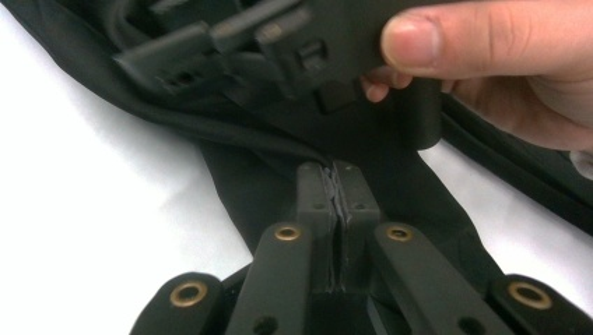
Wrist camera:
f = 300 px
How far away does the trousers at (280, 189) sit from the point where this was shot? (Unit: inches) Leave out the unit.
5.6

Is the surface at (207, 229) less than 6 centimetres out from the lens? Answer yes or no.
no

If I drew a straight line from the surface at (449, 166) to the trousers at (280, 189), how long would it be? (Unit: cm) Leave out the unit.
13.2

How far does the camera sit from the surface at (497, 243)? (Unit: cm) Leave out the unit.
18.8

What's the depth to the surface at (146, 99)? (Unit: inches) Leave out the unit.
5.8

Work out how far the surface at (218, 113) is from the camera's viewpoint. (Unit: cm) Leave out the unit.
15.1

